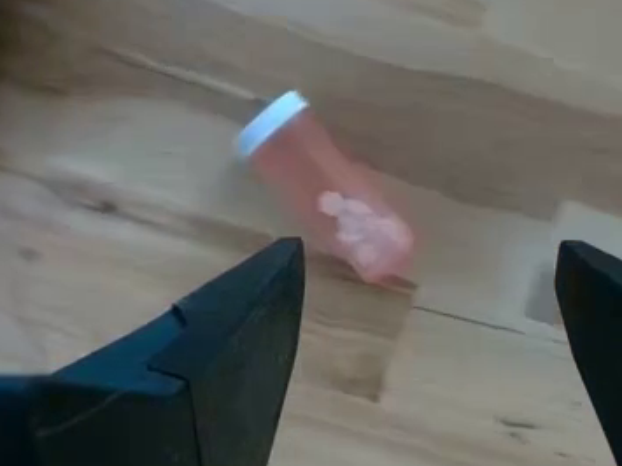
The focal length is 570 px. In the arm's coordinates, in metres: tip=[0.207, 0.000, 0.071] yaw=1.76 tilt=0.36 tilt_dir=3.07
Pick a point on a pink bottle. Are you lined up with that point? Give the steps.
Pink bottle: pixel (356, 226)
Where the gripper would land: (393, 220)
Offset right in the image ~ -0.014 m
Offset up in the image ~ -0.001 m
Image right, in the arm's axes = (cos(yaw), sin(yaw)) = (cos(1.76), sin(1.76)) = (-0.188, 0.982)
Image up, in the arm's axes = (-sin(yaw), cos(yaw)) = (-0.982, -0.188)
Move = offset right * image right + offset up * image up = -0.014 * (-0.188, 0.982) + (-0.001) * (-0.982, -0.188) = (0.004, -0.014) m
Goal = tip + move = (0.207, 0.000) + (0.004, -0.014) = (0.211, -0.014) m
Distance to move = sqrt(0.004**2 + (-0.014)**2) = 0.015 m
Lined up (within 0.02 m)? 0.015 < 0.02, so yes
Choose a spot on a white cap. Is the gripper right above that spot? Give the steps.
White cap: pixel (286, 107)
Where the gripper would land: (393, 220)
Offset right in the image ~ -0.037 m
Offset up in the image ~ 0.040 m
Image right, in the arm's axes = (cos(yaw), sin(yaw)) = (cos(1.76), sin(1.76)) = (-0.188, 0.982)
Image up, in the arm's axes = (-sin(yaw), cos(yaw)) = (-0.982, -0.188)
Move = offset right * image right + offset up * image up = -0.037 * (-0.188, 0.982) + 0.040 * (-0.982, -0.188) = (-0.032, -0.044) m
Goal = tip + move = (0.207, 0.000) + (-0.032, -0.044) = (0.175, -0.044) m
Distance to move = sqrt((-0.032)**2 + (-0.044)**2) = 0.054 m
Lined up (within 0.02 m)? 0.054 >= 0.02, so no
